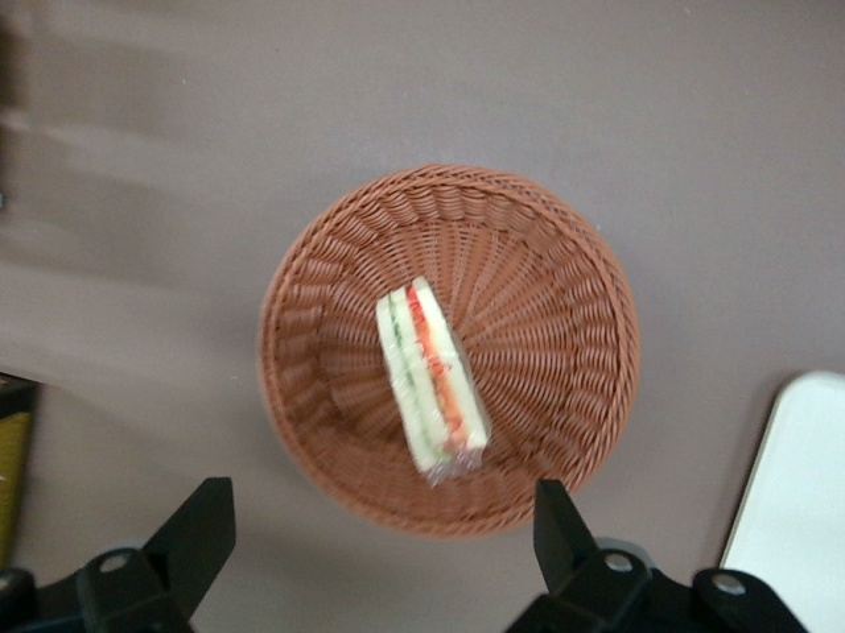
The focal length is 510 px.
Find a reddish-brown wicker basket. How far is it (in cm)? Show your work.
Position in the image: (530, 284)
Edge pixels: (292, 454), (605, 245)
Apparent span = sqrt((605 - 292)^2 + (454 - 245)^2) = 376 px
True span: about 29.0 cm
Distance = focal length * true span / apparent span = 510 * 29.0 / 376 = 39.3 cm
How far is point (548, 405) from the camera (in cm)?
43.8
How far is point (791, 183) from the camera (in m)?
0.422
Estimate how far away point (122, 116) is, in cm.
42.9
